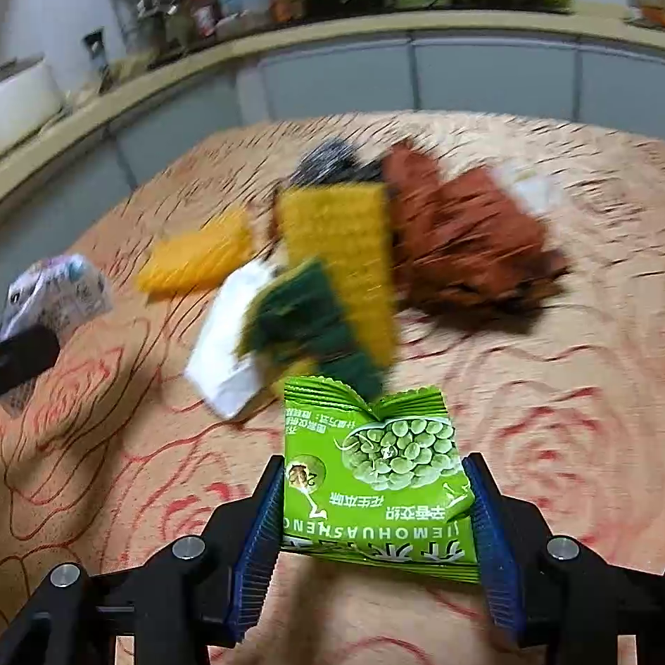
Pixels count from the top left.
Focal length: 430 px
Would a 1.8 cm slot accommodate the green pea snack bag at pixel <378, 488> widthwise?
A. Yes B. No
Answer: B.
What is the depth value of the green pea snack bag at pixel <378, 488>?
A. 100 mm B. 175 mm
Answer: A.
